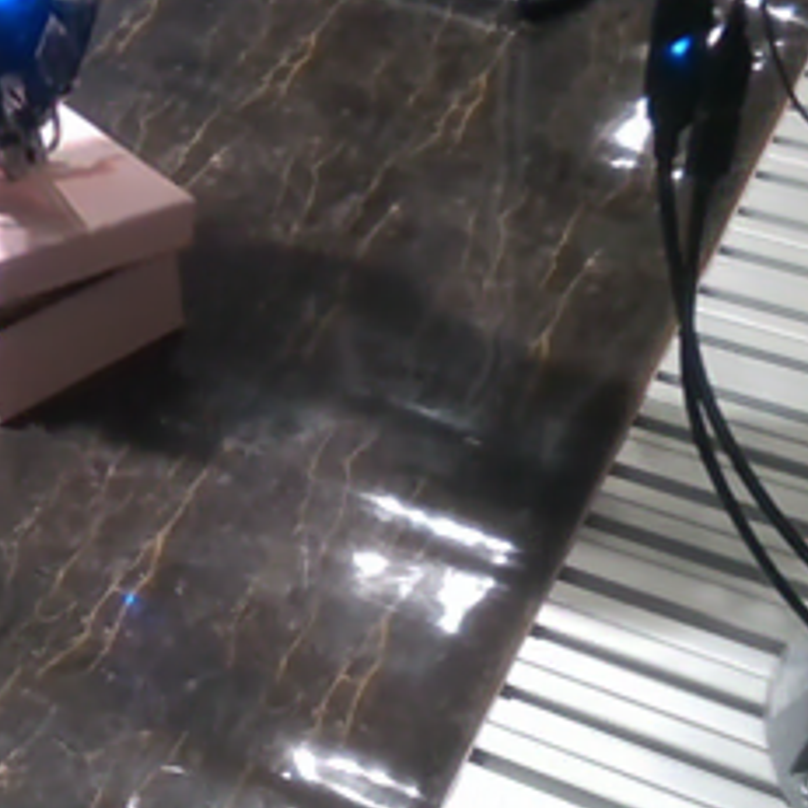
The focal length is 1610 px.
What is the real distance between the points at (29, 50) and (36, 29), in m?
0.01
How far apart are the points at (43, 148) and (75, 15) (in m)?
0.09
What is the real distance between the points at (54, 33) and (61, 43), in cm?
1.0
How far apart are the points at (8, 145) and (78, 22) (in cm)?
8.6
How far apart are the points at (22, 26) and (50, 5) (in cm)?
2.1
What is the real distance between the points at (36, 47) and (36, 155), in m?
0.09
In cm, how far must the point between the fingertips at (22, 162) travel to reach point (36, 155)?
1.3
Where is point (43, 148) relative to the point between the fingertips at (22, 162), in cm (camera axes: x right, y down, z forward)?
1.5, -0.6, -1.3
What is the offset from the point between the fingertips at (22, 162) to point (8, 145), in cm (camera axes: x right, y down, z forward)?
-0.3, -0.4, -3.1
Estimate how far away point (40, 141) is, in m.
0.98
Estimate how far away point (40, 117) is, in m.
0.97
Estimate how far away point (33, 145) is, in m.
0.99
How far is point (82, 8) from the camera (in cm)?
94.0
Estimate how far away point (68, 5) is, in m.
0.94
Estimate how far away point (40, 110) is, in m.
0.97
